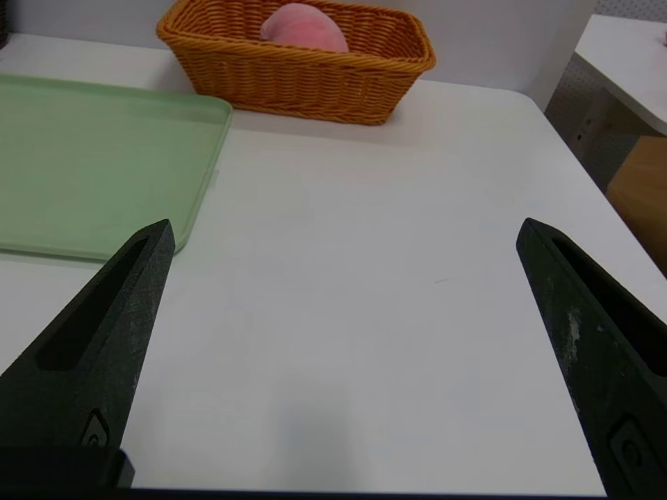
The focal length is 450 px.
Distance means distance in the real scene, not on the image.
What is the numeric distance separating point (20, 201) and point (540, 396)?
0.408 metres

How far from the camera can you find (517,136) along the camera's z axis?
1.811 ft

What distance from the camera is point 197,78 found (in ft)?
1.586

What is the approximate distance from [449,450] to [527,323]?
0.124 metres

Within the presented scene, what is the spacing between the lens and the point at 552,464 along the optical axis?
257 millimetres

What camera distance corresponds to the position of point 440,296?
1.114ft

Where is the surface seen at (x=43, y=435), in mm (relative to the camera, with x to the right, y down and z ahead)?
(-40, 26, 59)

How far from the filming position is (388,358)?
0.293 metres

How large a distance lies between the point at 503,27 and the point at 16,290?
62.5 cm

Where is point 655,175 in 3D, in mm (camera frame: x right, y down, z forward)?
(1364, -317, 1990)

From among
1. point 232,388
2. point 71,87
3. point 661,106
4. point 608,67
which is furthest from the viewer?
point 608,67

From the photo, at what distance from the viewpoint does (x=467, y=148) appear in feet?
1.690

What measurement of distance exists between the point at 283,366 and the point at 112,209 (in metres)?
0.200

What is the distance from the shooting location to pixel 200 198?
1.239 ft

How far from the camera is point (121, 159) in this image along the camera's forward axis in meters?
0.408

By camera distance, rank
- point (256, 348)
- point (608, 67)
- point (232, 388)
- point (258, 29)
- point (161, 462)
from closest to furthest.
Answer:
point (161, 462)
point (232, 388)
point (256, 348)
point (258, 29)
point (608, 67)

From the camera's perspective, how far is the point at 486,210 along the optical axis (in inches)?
16.92

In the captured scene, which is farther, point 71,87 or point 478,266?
point 71,87

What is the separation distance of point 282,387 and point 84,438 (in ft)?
0.673

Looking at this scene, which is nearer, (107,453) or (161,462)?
(107,453)

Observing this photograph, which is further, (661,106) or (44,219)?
(661,106)

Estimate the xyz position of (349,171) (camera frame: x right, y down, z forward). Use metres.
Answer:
(0.015, -0.077, 0.448)
